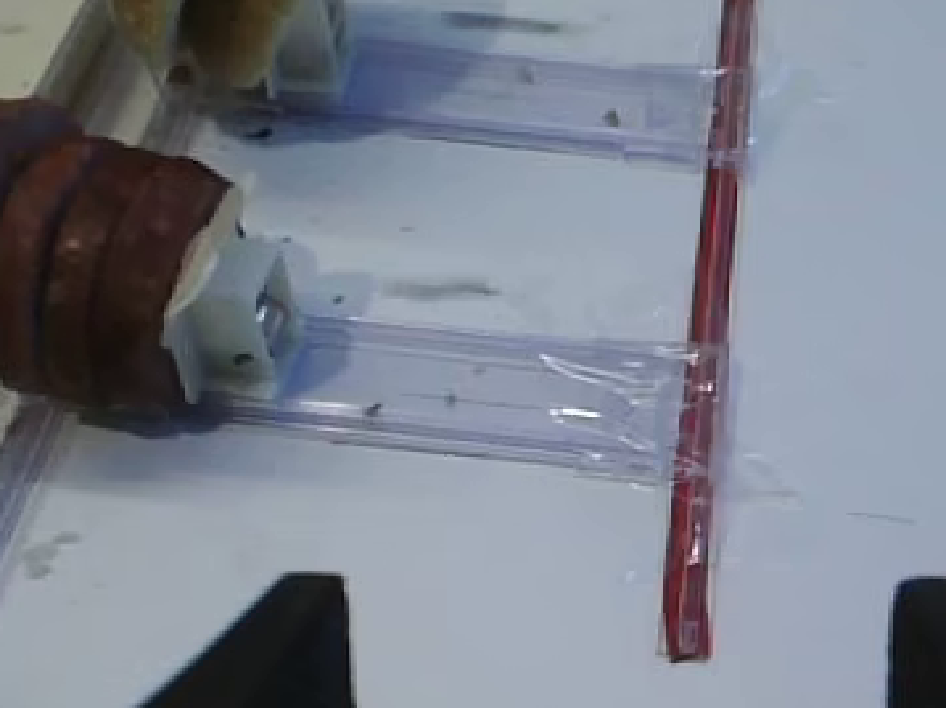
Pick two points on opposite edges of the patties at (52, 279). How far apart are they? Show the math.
True size ≈ 6.2 cm
Edge pixels: (22, 391), (91, 136)
Apparent size = √((91 - 22)² + (391 - 136)²) = 264 px
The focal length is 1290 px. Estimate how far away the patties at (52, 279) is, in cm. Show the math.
Distance from the camera = focal length · true size / apparent size = 1290 · 6.2 / 264 = 30.3 cm
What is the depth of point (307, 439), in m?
0.332
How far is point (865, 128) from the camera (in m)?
0.405
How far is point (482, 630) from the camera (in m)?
0.304
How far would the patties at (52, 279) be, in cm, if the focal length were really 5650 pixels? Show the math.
Distance from the camera = focal length · true size / apparent size = 5650 · 6.2 / 264 = 132.7 cm
